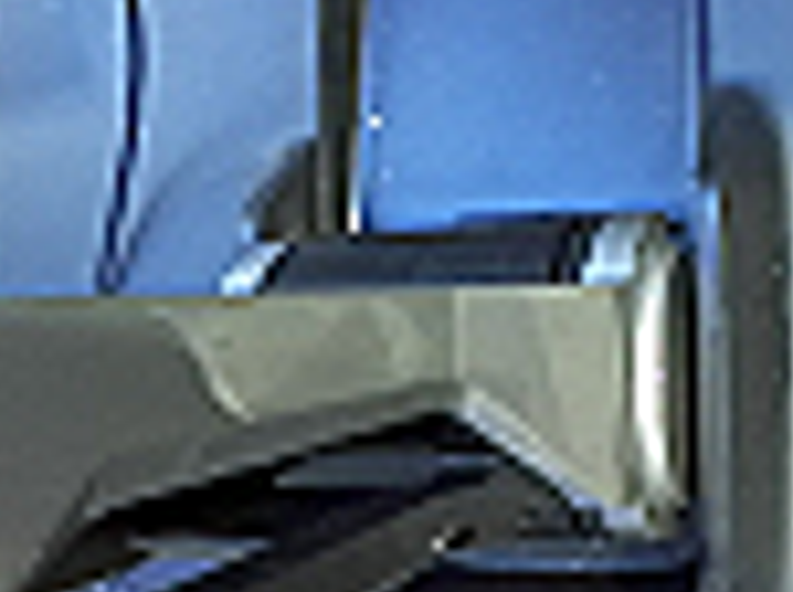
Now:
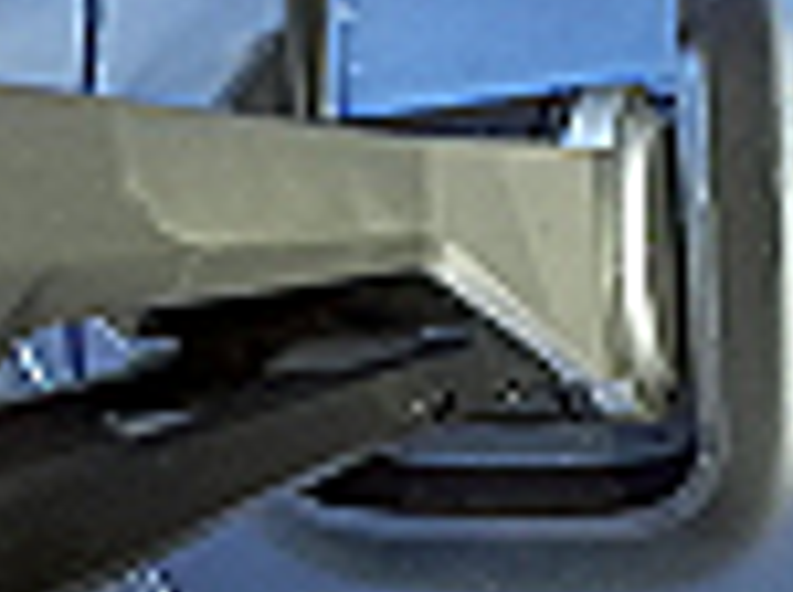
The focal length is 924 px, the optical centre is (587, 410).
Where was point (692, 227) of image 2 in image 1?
[704, 352]
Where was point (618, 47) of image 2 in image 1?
[639, 171]
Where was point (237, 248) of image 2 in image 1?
[277, 417]
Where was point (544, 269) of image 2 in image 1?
[562, 403]
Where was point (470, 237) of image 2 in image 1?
[491, 378]
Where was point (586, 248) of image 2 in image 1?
[602, 379]
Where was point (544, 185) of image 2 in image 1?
[564, 321]
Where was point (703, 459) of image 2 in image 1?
[711, 576]
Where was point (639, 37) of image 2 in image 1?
[660, 162]
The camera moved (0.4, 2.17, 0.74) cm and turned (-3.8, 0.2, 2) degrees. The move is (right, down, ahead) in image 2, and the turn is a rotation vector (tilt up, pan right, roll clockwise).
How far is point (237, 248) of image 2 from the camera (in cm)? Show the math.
Same point in image 1: (277, 417)
Lens distortion: small
With the camera's turn undone = (277, 417) rotated by (3.8, -0.2, -2) degrees = (272, 367)
Shift in y = 367 - 248 = 119 px
Pixels from centre = 367 - 410 = -43 px
Depth = (focal length · move down - pixels from centre · move ahead) / shift = (924 · 2.17 - (-43) · 0.74) / 119 = (2005.08 - (-31.82)) / 119 = 2036.9 / 119 = 17.1 cm
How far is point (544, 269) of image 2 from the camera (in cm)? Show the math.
Same point in image 1: (562, 403)
Lens distortion: small
With the camera's turn undone = (562, 403) rotated by (3.8, -0.2, -2) degrees = (557, 343)
Shift in y = 343 - 269 = 74 px
Pixels from centre = 343 - 410 = -67 px
Depth = (focal length · move down - pixels from centre · move ahead) / shift = (924 · 2.17 - (-67) · 0.74) / 74 = (2005.08 - (-49.58)) / 74 = 2054.66 / 74 = 27.8 cm
